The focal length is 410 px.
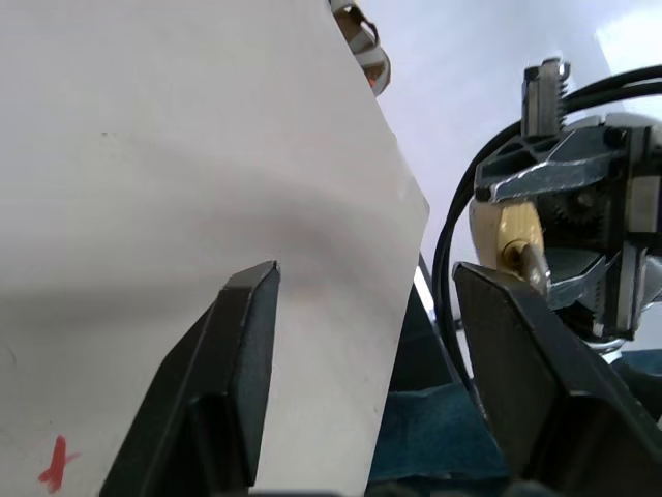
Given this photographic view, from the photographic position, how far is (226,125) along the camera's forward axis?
0.905 feet

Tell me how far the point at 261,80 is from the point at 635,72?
0.265m

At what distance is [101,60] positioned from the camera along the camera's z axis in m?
0.204

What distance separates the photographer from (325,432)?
25.0 cm

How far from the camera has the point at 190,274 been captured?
0.672 feet

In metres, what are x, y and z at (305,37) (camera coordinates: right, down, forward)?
(-0.029, -0.249, 0.474)

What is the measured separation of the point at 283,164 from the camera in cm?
32.5

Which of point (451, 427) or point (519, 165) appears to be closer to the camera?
point (519, 165)

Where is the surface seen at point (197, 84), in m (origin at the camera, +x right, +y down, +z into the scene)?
(-0.087, -0.108, 0.263)

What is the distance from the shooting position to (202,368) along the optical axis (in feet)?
0.213

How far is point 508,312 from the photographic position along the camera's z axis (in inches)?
3.00

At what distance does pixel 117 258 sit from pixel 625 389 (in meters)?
0.177

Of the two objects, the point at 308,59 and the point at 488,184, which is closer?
the point at 488,184

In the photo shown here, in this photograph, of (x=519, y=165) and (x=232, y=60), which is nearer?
(x=519, y=165)

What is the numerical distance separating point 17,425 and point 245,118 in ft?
0.770

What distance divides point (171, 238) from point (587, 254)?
0.590 ft

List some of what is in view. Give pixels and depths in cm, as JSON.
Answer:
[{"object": "key", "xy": [533, 270], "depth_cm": 9.5}]

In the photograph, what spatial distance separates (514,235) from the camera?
0.096 metres
